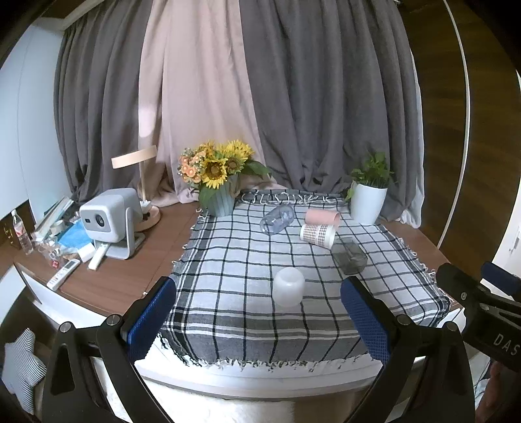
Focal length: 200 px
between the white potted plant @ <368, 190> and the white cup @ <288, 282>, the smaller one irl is the white cup.
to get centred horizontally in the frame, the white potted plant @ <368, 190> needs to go left.
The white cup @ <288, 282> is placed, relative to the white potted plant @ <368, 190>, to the left in this shot.
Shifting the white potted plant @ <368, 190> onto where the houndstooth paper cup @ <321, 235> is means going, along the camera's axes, 7.9 inches to the left, 5.7 inches down and 2.7 inches back.
